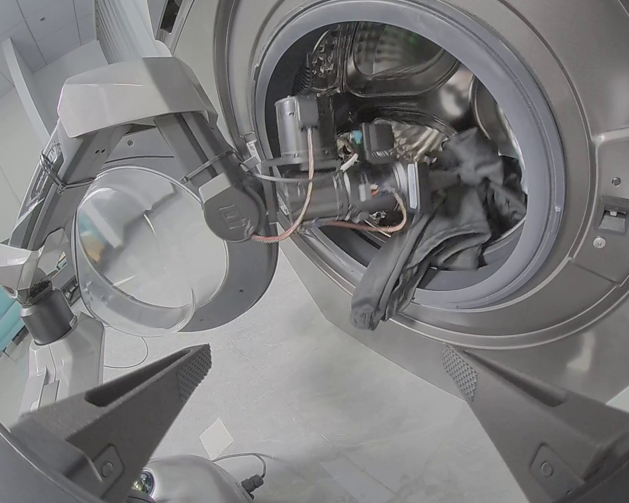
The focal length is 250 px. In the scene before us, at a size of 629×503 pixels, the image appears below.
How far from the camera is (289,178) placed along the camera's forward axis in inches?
8.18

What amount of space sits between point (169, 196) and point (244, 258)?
0.155 m

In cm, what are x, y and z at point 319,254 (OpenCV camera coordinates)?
(0.8, 0.5, 42.5)

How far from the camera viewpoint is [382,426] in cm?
44.8

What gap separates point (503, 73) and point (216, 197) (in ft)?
0.738

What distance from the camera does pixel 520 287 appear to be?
170 mm

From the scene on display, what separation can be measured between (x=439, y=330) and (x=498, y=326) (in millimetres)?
92

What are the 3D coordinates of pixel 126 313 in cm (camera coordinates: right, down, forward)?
(-30.5, 10.7, 34.7)

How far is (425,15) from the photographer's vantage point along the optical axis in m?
0.088

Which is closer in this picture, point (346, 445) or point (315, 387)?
point (346, 445)

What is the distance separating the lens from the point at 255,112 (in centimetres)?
26.2

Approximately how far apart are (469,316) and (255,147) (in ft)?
1.137

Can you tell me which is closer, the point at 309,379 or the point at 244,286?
the point at 244,286

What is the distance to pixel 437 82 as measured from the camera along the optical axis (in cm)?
32.1

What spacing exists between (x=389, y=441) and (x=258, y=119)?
59.7 centimetres

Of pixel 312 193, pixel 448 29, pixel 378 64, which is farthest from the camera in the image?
pixel 378 64

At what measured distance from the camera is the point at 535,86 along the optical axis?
79mm

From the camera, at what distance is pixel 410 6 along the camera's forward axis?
89 mm

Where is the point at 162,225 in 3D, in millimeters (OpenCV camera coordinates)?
(-234, -36, 345)

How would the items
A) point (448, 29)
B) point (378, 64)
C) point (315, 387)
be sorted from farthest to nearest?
point (315, 387), point (378, 64), point (448, 29)

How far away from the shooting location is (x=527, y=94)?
0.274 ft

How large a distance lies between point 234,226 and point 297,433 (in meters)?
0.519

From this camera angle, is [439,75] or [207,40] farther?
[439,75]
